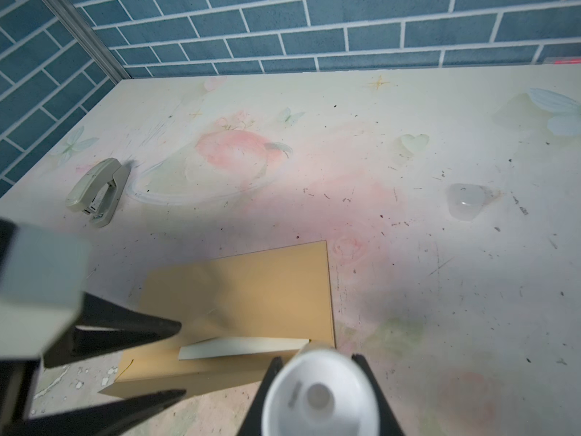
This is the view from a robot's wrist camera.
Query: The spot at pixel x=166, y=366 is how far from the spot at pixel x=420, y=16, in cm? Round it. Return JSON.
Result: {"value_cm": 53}
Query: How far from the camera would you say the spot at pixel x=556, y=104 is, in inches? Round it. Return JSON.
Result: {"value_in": 10}
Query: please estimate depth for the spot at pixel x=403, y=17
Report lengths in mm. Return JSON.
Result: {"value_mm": 364}
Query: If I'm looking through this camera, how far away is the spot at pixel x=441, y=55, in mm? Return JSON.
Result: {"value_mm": 378}
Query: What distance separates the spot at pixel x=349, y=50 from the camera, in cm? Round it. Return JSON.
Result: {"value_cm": 43}
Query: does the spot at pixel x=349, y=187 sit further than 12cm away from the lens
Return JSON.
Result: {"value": true}
